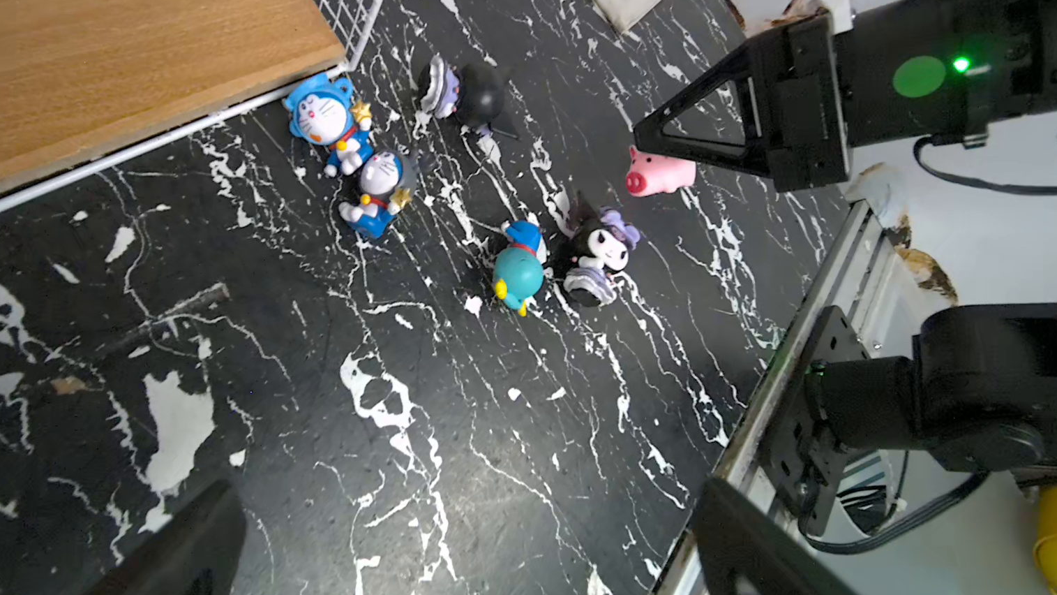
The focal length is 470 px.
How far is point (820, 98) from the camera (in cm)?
18.9
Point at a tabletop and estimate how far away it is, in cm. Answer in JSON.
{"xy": [454, 505], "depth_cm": 22.8}
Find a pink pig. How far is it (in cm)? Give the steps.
Location: (658, 175)
Edges: (629, 169), (689, 186)
Apparent size = √((689 − 629)² + (186 − 169)²) = 62 px
Actual size ≈ 3.6 cm
Depth = focal length × actual size ÷ apparent size = 470 × 3.6 ÷ 62 = 27.3 cm
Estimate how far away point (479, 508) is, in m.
0.23
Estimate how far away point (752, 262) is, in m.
0.41
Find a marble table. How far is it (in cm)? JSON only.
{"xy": [321, 447], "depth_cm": 20.8}
